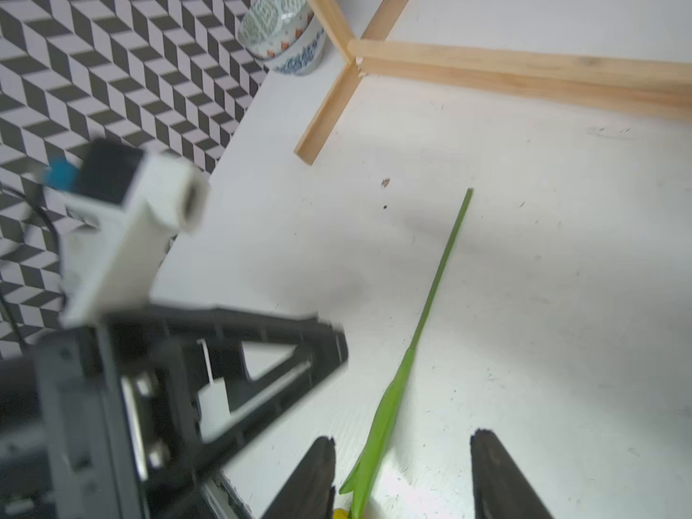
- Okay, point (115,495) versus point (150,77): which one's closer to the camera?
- Point (115,495)
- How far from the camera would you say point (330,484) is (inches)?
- Roughly 3.4 inches
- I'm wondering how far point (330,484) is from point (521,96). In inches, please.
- Roughly 12.7 inches
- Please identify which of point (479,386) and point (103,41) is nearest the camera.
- Point (479,386)
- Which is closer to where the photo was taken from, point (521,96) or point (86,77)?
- Point (521,96)
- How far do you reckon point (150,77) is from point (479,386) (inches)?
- Roughly 22.8 inches
